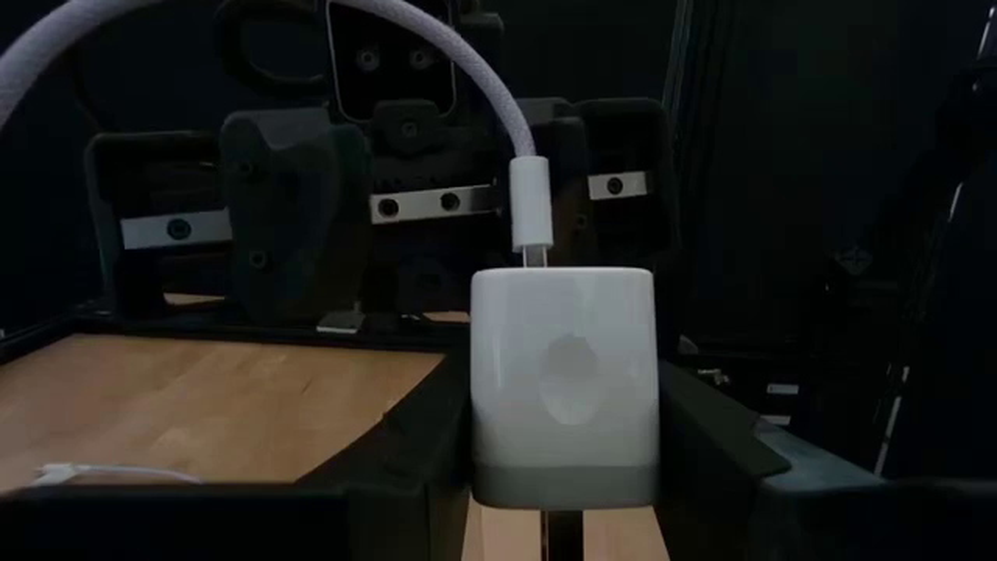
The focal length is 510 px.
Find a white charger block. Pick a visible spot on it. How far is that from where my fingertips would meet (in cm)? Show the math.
Where the fingertips would meet: pixel (549, 374), depth: about 11.0 cm
White charger block: pixel (563, 320), depth: about 8.3 cm
Ahead = object depth - fingertip depth = 8.3 - 11.0 = -2.7 cm
Right of the fingertips: about 0.0 cm
Down from the fingertips: about -1.3 cm
Total distance = sqrt(ahead^2 + right^2 + down^2) = sqrt((-2.7)^2 + 0.0^2 + (-1.3)^2) = 3.0 cm
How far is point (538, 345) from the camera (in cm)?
8.2
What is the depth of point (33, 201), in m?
1.001
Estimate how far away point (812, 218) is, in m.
0.642
